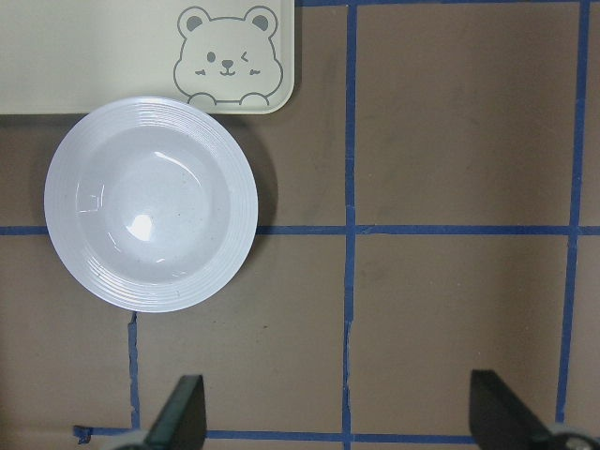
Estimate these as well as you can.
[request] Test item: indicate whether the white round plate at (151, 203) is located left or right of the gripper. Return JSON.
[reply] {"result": "left"}
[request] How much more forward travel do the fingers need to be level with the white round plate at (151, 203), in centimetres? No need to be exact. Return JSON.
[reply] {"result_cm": 32}
